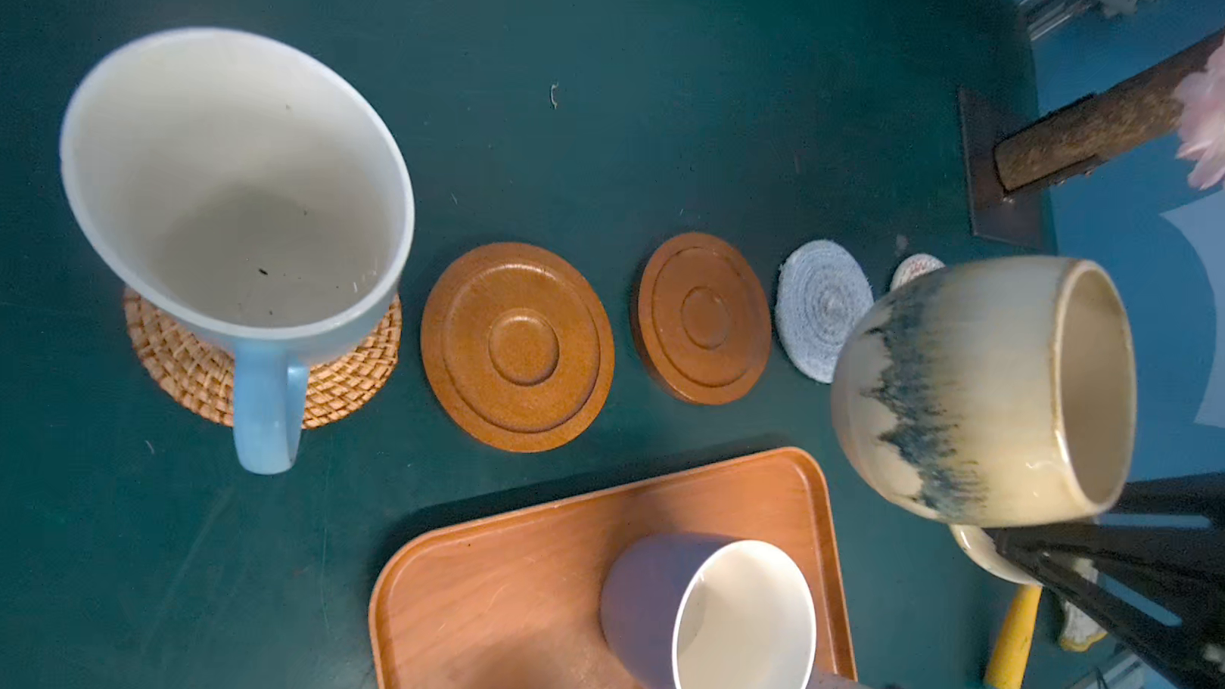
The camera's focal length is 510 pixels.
In the camera's view, which way would the light blue cup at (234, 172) need to slide to line up with the blue mug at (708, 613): right or left?
A: left
B: right
-> B
Does the right side of the frame lie nearer to the light blue cup than the left side does?
A: yes
B: no
-> B
If the only one of the light blue cup and the blue mug left unmoved is the one nearest the lens, is the blue mug left unmoved?
A: yes
B: no
-> B
Between the rattan coaster at (188, 367) and the image centre, which has the larger pixel x-coordinate, the centre or the object?
A: the centre
B: the object
-> A
Suppose a depth sensor read the light blue cup as exactly as far away as the blue mug, and the reading for the blue mug was accurate. Was the reading for the light blue cup too high or too low?
A: too high
B: too low
-> A
